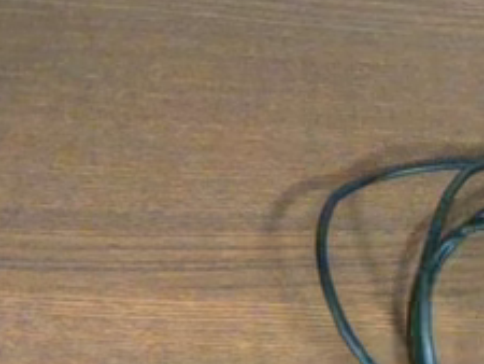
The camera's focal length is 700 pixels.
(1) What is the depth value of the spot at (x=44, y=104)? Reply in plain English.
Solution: It's about 16.4 inches away.
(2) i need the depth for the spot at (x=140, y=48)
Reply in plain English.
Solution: Close to 17.1 inches.
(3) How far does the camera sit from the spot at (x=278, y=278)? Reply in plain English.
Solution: Around 14.7 inches.
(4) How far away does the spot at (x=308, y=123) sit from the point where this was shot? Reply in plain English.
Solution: It's roughly 16.2 inches from the lens.
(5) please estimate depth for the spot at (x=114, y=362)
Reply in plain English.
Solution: Around 14.1 inches.
